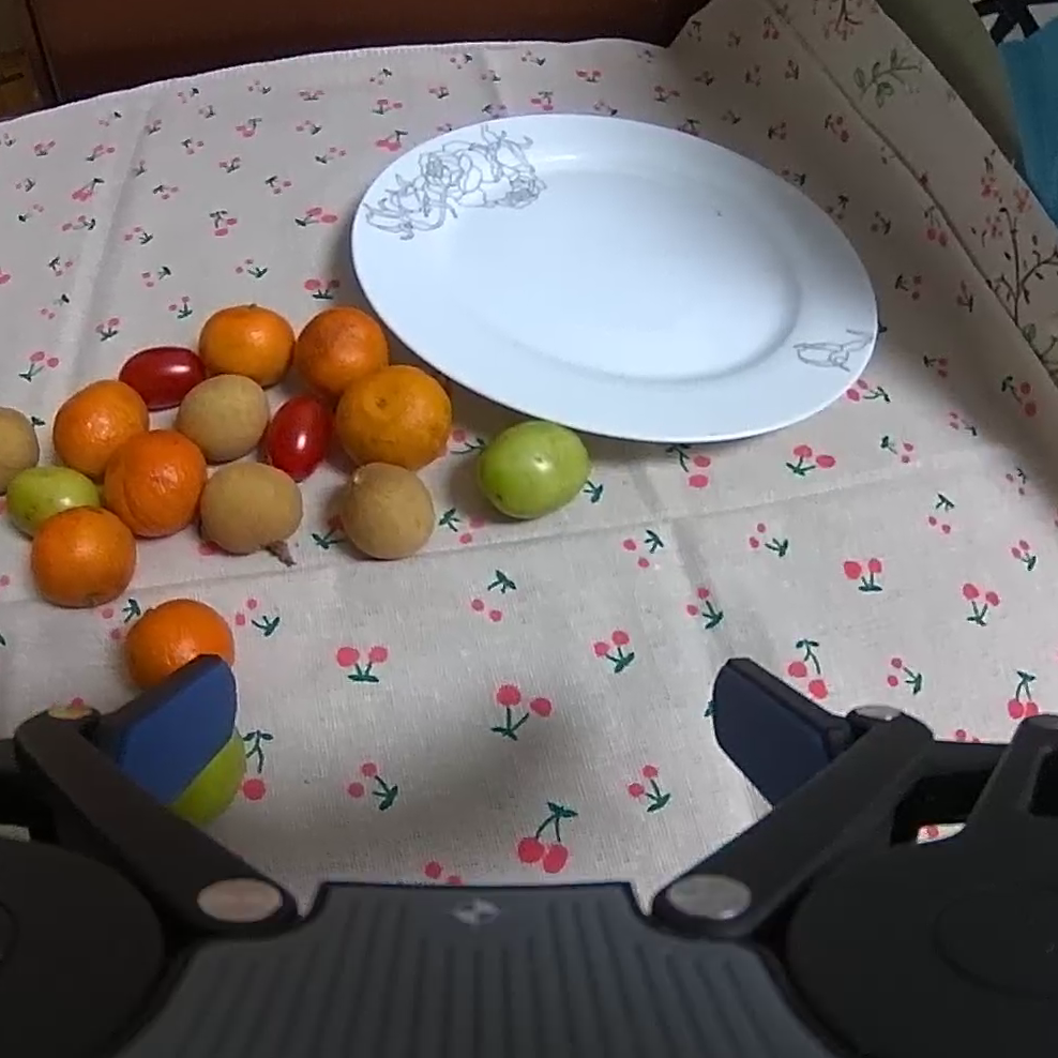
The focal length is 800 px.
<question>From the camera's viewpoint, should the green fruit located at (534, 466) be moved right or left to close the sideways gap to the orange located at (82, 553)?</question>
<answer>left</answer>
<question>On a mirror-reversed display of this view, which side of the orange located at (82, 553) would the green fruit located at (534, 466) show up on, right or left?</question>
<answer>left</answer>
